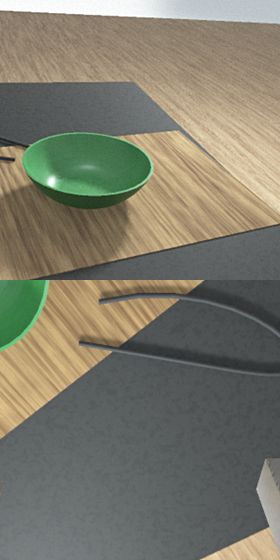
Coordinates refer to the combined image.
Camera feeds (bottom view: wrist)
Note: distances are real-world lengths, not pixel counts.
1. What's the length of the vector from pixel (30, 305) to pixel (26, 541)? Round it. Tell me briefly.
Around 29 centimetres, point to point.
2. How much is the distance from pixel (31, 297) to pixel (151, 456)? Round it. Tell me briefly.
Around 21 centimetres.
3. Could you estimate how far pixel (26, 541) is from the camera? Round it. Tell me briefly.
Depth: 46 centimetres.
4. How far back from the lens is pixel (221, 475)? Round it. Tell me briefly.
About 43 centimetres.
